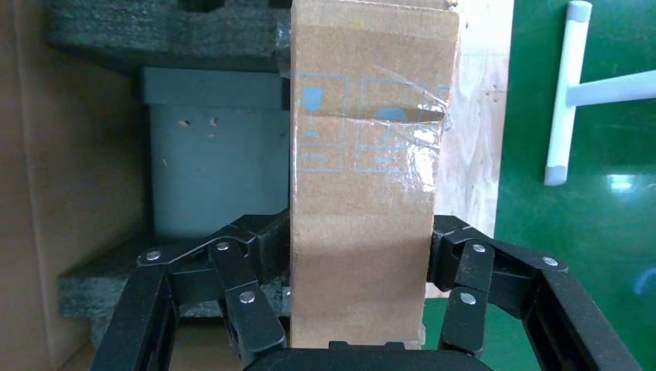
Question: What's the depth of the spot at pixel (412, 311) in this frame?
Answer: It's roughly 13.0 centimeters from the lens.

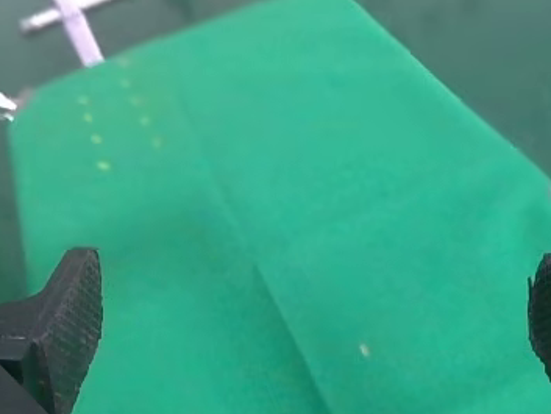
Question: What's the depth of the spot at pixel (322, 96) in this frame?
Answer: It's roughly 89.7 centimeters from the lens.

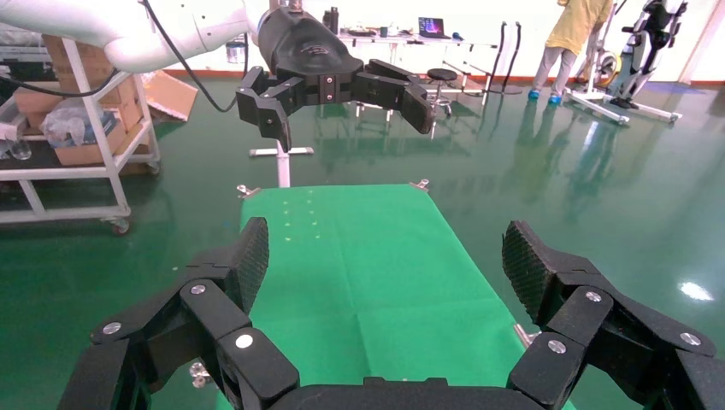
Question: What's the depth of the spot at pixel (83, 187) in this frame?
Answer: It's roughly 201.8 centimeters from the lens.

